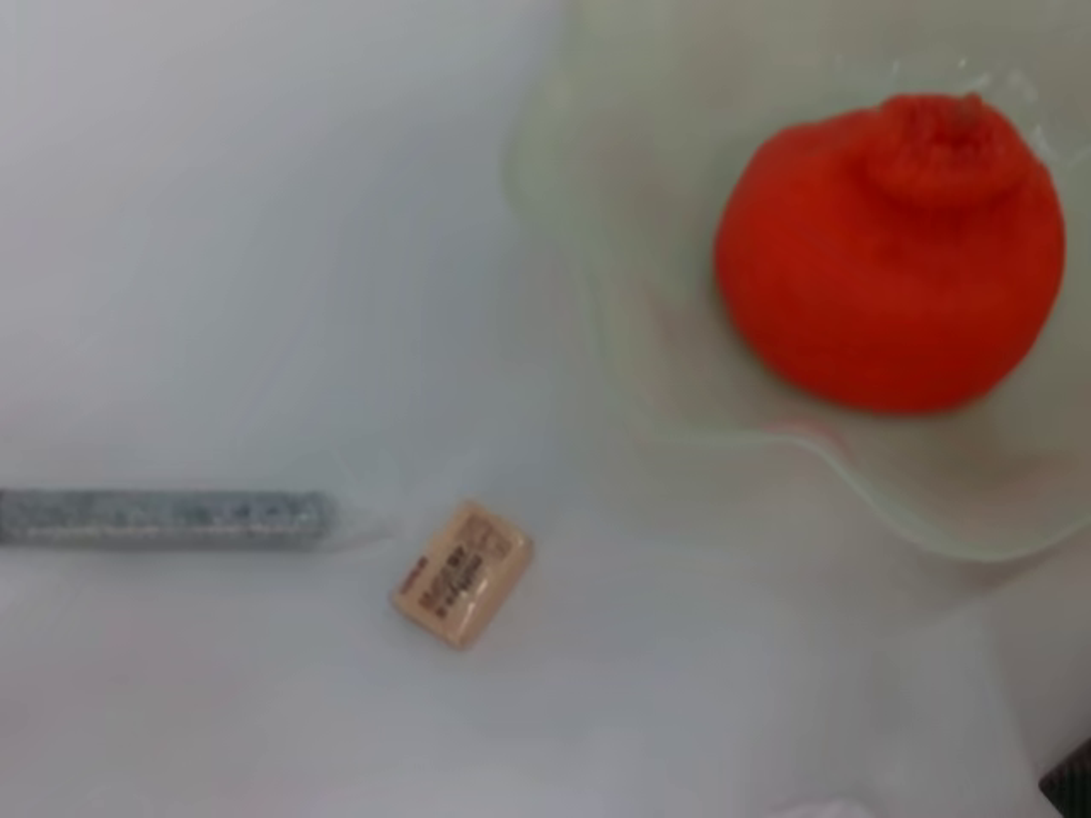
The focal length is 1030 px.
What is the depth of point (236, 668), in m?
0.254
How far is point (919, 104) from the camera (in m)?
0.240
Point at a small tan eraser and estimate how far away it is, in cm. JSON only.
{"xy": [471, 566], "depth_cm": 25.4}
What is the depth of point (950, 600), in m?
0.261
